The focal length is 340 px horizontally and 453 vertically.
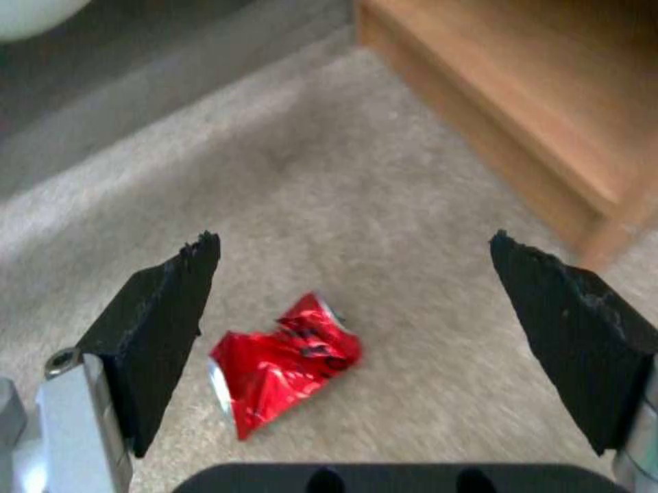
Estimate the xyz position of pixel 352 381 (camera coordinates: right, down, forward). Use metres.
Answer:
(0.019, 0.087, 0.289)

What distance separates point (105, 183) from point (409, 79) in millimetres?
424

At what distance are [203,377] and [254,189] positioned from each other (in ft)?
0.575

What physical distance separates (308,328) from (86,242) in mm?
312

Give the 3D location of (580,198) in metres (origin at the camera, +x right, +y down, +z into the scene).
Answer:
(0.224, -0.032, 0.297)

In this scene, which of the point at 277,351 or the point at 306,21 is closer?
the point at 277,351

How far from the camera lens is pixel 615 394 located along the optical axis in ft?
0.245

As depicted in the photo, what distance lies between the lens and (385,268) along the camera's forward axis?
33.5 cm

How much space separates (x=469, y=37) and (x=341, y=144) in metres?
0.176

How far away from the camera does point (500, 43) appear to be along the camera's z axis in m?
0.378

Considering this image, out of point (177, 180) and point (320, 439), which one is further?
point (177, 180)

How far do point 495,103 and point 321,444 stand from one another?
300 millimetres

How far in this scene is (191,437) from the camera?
28.6cm

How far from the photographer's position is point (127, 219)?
0.412 m

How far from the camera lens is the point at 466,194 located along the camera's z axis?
0.362 metres

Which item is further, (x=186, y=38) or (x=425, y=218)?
(x=186, y=38)

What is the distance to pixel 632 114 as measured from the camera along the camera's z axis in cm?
30.1

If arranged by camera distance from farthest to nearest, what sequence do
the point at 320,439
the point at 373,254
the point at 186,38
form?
the point at 186,38 → the point at 373,254 → the point at 320,439

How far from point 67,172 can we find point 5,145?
0.325 ft

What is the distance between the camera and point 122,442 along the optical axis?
7.2 cm

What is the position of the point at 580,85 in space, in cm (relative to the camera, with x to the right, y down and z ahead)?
(24.6, -11.9, 32.8)

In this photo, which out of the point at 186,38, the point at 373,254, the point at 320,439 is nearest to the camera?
the point at 320,439

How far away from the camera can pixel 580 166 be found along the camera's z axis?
28.9 centimetres
